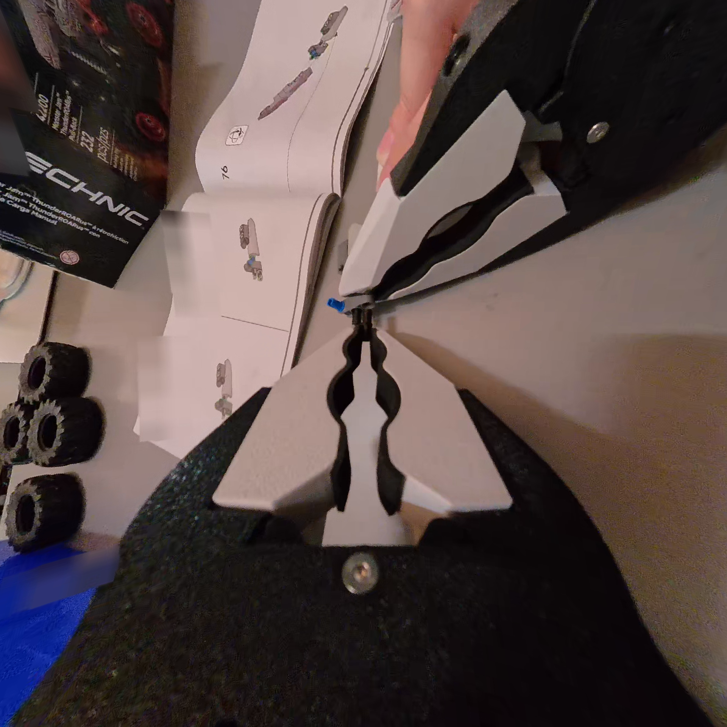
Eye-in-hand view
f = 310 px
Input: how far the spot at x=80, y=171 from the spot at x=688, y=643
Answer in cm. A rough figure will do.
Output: Approximately 41 cm.
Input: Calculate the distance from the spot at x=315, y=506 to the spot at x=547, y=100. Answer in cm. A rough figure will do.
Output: Approximately 13 cm.
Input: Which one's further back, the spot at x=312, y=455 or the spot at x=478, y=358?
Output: The spot at x=478, y=358.
